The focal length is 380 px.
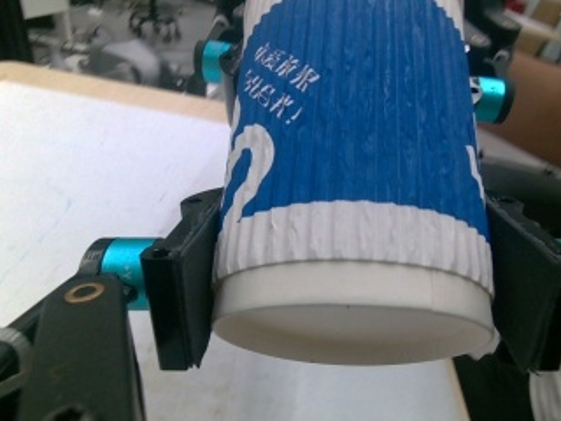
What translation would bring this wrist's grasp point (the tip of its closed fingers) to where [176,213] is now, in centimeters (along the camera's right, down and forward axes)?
(-11.0, -0.5, 23.1)

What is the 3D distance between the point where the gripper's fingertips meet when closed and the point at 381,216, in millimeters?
43

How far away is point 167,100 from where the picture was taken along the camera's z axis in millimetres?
543

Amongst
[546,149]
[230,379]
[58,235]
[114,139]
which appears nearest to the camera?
[230,379]

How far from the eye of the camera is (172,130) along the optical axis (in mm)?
466

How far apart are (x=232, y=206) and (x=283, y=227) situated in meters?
0.015

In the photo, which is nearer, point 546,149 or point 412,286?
point 412,286

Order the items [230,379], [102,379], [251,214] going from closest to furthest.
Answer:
[102,379] < [251,214] < [230,379]

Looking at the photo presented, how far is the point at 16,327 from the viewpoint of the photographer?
6.8 centimetres

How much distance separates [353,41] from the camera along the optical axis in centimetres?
8.4

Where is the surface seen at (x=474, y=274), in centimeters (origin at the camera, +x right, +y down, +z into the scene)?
(3.8, 1.3, 7.2)

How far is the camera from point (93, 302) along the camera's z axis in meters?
0.068

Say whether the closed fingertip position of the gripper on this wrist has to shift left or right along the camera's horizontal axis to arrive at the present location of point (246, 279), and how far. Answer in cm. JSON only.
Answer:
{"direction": "left", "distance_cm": 2.6}

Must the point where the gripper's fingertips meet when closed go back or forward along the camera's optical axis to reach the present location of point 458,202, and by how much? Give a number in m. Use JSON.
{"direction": "back", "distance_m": 0.038}

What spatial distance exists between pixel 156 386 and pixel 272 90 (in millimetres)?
193

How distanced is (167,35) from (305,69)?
333.0cm

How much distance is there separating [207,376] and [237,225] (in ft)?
0.584

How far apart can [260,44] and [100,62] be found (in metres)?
2.021

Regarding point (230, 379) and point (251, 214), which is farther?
point (230, 379)

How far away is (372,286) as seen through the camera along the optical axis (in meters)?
0.065

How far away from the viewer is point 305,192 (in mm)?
74

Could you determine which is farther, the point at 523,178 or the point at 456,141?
the point at 523,178

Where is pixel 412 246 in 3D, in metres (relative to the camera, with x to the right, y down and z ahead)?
(0.024, 0.007, 0.068)

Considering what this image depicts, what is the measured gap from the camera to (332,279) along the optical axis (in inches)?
2.61

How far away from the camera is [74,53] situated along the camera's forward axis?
2190mm

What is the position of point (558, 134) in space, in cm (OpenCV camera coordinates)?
(24.5, -6.7, 31.3)

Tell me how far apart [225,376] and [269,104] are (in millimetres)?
190
